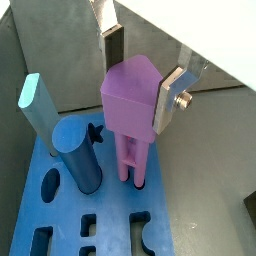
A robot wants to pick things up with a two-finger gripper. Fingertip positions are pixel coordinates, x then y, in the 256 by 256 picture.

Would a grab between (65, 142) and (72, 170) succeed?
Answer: No

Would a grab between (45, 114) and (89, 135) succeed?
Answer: No

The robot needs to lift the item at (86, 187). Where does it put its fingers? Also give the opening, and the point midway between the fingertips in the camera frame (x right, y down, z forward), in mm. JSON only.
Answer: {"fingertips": [[55, 167], [97, 134]], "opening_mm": 62, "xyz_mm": [-63, 21, 206]}

